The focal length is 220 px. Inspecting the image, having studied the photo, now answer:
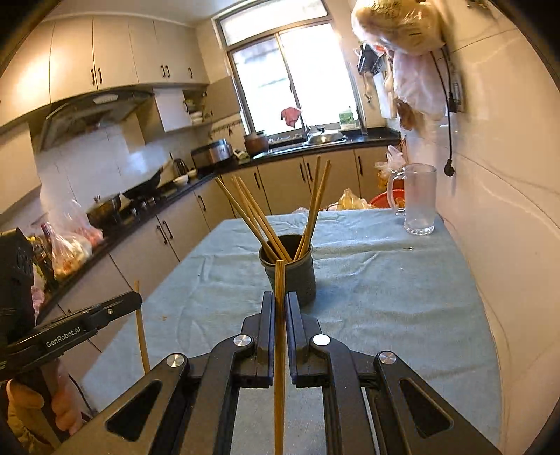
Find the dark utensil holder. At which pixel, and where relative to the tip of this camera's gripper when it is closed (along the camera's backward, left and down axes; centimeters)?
(291, 277), offset (-18.0, -2.1, 1.5)

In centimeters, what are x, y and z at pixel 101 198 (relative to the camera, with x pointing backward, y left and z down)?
(-98.3, 108.0, -26.5)

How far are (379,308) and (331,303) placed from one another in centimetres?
8.0

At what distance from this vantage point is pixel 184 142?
1963 millimetres

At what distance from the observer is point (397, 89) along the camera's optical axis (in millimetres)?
470

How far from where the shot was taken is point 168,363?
59 mm

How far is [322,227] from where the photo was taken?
1.807 feet

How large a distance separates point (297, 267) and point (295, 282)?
2.8 cm

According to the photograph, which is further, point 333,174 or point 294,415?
point 333,174

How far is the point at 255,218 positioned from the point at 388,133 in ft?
5.06

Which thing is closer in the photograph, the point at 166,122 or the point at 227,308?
the point at 227,308

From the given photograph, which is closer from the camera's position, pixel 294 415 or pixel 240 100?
pixel 294 415

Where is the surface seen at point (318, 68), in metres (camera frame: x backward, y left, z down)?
(-1.487, -0.394, -1.614)

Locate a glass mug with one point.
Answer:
(418,200)

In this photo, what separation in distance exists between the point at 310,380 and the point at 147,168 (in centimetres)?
200.8

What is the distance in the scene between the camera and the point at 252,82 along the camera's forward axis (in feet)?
5.78

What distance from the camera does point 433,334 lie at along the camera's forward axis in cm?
22.0

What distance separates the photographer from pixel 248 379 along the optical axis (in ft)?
0.21

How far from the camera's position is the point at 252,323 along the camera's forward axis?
9.0 centimetres
